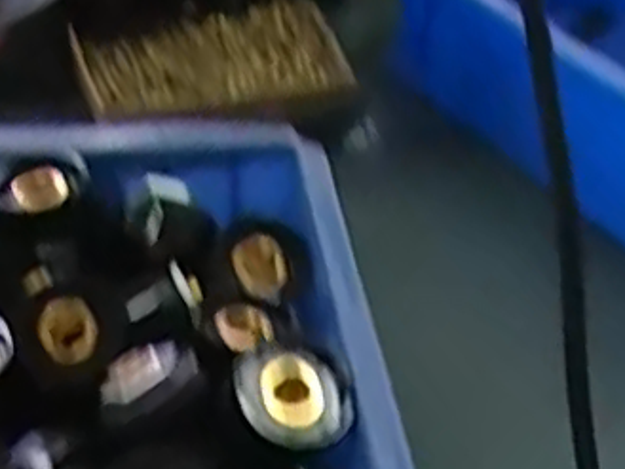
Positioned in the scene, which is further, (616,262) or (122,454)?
(616,262)

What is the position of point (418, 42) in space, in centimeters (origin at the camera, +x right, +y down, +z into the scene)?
(5.9, -10.6, 62.3)

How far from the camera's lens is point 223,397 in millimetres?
364

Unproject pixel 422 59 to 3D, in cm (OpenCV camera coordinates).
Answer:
(6.1, -9.7, 62.7)

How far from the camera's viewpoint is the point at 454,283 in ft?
2.14

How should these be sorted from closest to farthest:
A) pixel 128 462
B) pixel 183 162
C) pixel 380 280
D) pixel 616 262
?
pixel 128 462 < pixel 183 162 < pixel 616 262 < pixel 380 280

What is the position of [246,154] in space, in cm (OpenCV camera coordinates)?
(-2.7, -3.2, 45.2)

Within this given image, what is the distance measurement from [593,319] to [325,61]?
0.20 meters

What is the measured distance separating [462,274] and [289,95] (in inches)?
6.13

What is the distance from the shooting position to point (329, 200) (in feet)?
1.35

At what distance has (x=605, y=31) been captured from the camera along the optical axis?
723mm

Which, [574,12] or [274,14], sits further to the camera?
[574,12]

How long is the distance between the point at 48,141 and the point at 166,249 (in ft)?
0.29

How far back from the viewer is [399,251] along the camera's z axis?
648mm

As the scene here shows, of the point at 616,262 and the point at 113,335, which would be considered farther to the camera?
the point at 616,262

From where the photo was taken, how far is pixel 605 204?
0.50 m

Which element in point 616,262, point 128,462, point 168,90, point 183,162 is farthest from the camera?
point 168,90

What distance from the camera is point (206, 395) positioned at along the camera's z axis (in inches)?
14.23

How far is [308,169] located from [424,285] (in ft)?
0.78

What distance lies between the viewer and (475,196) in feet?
2.12

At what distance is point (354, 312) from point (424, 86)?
282 mm

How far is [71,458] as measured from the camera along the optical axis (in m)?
0.34
